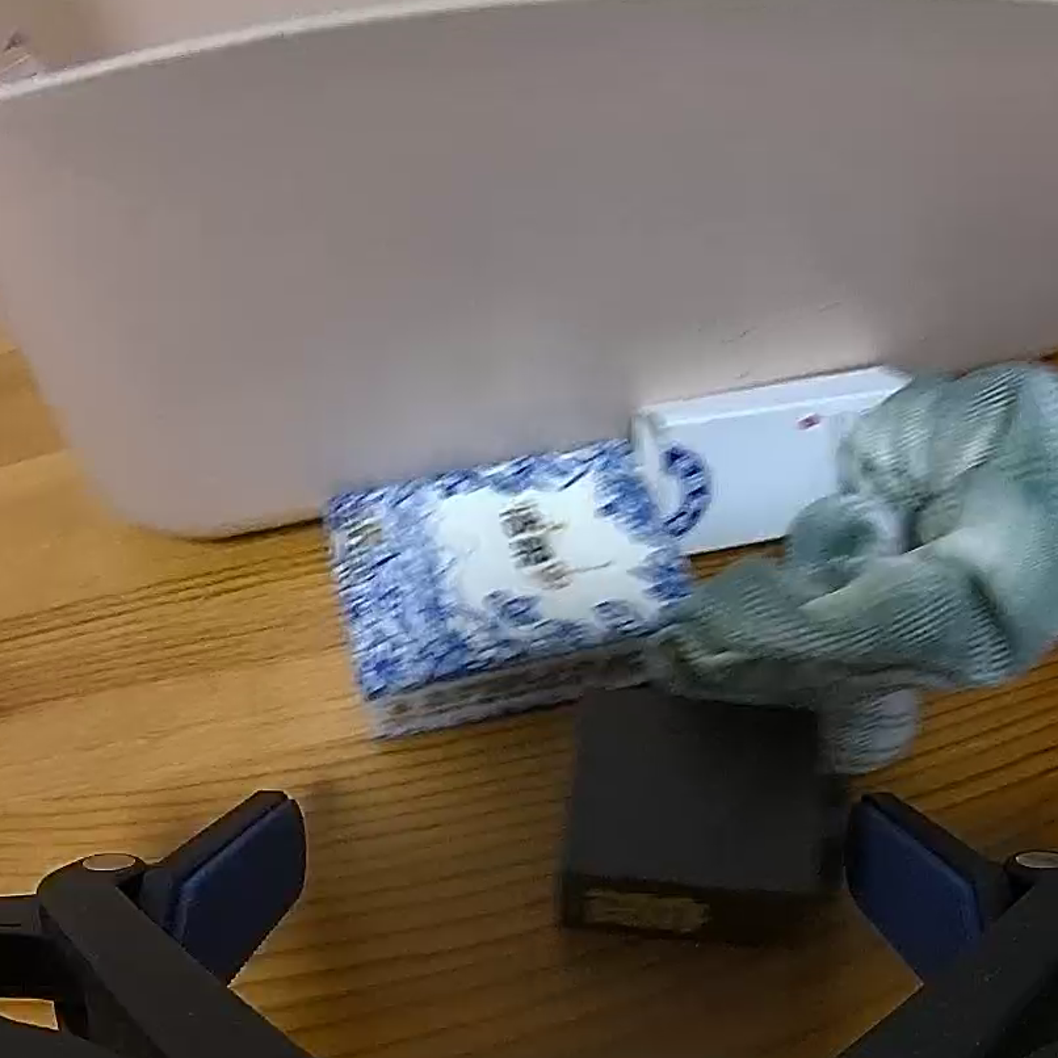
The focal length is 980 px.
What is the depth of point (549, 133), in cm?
13.2
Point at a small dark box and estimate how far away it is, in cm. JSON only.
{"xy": [705, 811], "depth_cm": 14.1}
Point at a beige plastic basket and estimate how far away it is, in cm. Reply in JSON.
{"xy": [414, 135], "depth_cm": 12.6}
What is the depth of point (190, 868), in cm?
10.6
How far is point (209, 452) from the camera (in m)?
0.171
